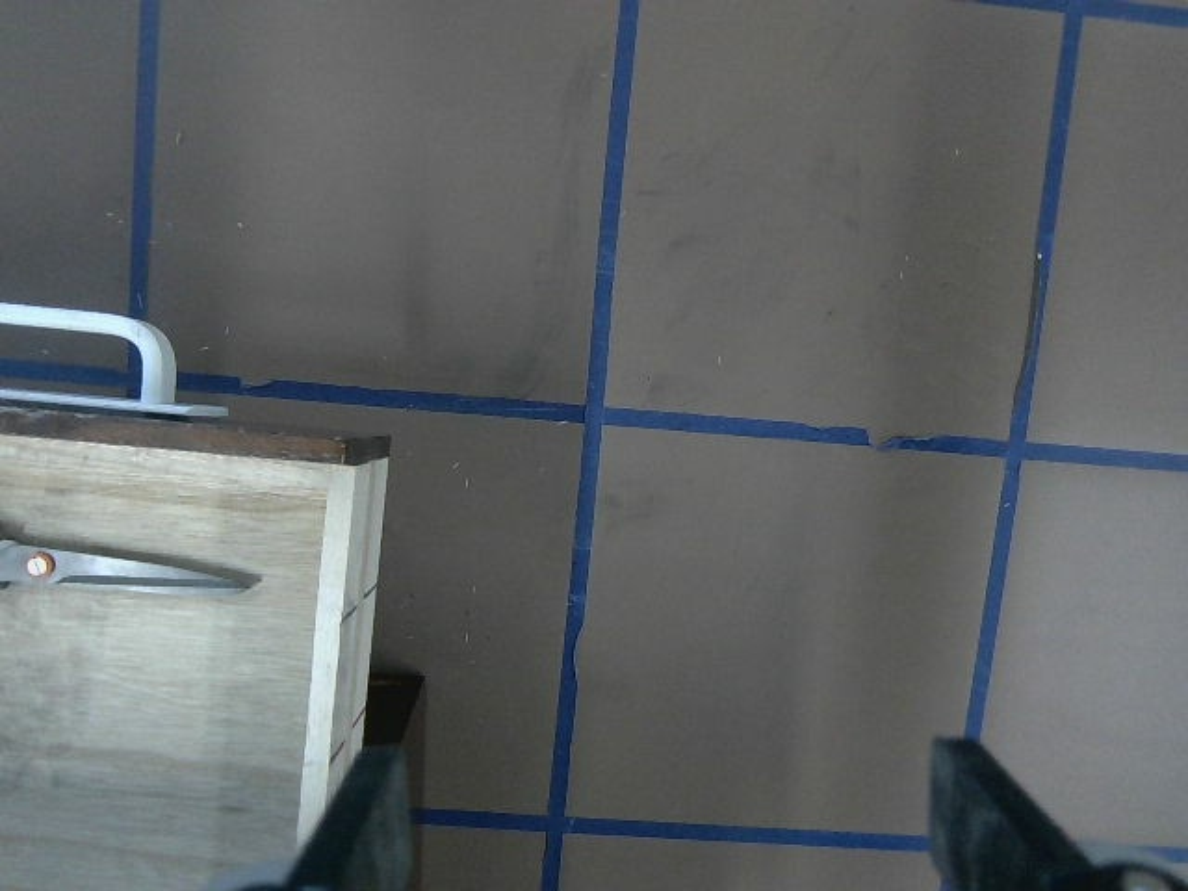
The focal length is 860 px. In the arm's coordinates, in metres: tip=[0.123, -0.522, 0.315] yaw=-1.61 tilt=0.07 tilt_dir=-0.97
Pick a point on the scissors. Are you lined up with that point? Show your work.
Scissors: at (26, 565)
Where the gripper would land: (594, 517)
Offset right in the picture ≈ -0.231 m
Offset up in the picture ≈ 0.005 m (measured in the arm's xy plane; from this camera angle, the point appears below the landing spot)
Picture right, in the arm's axes = (cos(yaw), sin(yaw)) = (cos(-1.61), sin(-1.61)) = (-0.039, -0.999)
Picture up, in the arm's axes = (-sin(yaw), cos(yaw)) = (0.999, -0.039)
Move = offset right × picture right + offset up × picture up = -0.231 × (-0.039, -0.999) + 0.005 × (0.999, -0.039) = (0.014, 0.231) m
New position = tip + move = (0.123, -0.522) + (0.014, 0.231) = (0.137, -0.291) m
Length of the move = √(0.014² + 0.231²) = 0.231 m
Lined up (within 0.02 m)? 0.231 ≥ 0.02, so no
